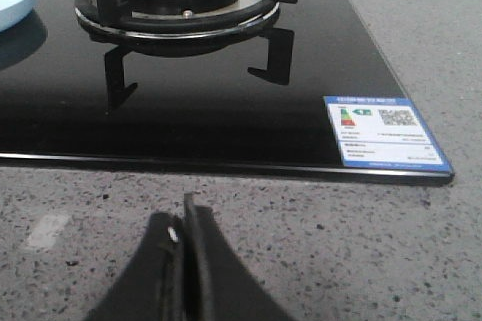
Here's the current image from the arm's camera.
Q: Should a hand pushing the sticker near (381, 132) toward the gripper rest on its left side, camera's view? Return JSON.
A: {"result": "no"}
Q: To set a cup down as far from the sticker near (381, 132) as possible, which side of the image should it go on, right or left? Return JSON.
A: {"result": "left"}
